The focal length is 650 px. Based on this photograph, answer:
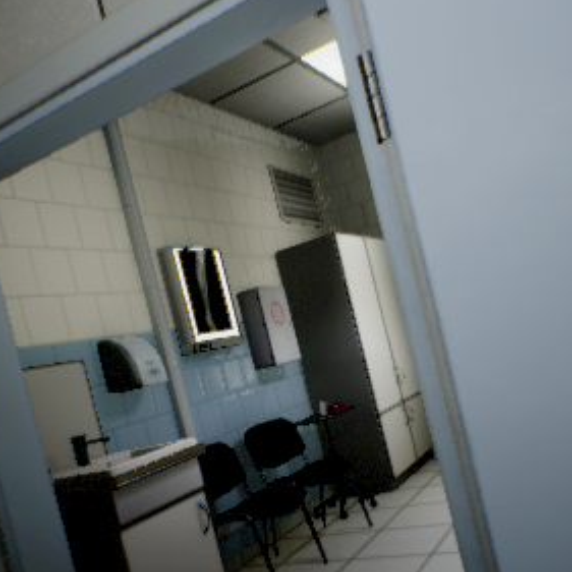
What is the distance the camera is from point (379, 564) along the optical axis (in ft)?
11.3

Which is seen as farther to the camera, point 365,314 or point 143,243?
point 365,314

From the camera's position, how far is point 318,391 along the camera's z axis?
5.32 m

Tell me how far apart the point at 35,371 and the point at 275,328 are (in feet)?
6.78

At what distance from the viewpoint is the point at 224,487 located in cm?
376

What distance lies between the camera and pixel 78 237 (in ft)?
12.0

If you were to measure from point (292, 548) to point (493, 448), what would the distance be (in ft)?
10.8

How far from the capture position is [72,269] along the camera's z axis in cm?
356

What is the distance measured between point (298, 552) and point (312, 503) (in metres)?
0.93

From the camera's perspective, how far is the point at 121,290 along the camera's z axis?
12.6ft

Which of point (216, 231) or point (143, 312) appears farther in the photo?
point (216, 231)

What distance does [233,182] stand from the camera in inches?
209

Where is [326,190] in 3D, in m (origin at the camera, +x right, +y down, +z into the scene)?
(0.43, -0.93, 6.92)

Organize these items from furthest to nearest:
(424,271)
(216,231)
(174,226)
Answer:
(216,231) > (174,226) > (424,271)

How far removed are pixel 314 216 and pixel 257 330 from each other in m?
1.98

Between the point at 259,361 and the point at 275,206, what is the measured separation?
1.61 metres

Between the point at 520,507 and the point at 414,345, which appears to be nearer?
the point at 520,507

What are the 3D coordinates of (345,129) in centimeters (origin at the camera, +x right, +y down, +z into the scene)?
(58, -148, 666)

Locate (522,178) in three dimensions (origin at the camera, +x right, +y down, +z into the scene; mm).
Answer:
(423, -184, 1198)

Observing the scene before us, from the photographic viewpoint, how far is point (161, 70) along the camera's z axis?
1825 mm

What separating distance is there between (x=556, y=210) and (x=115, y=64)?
119 cm

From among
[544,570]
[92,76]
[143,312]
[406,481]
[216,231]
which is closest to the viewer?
[544,570]

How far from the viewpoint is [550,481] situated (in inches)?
46.2
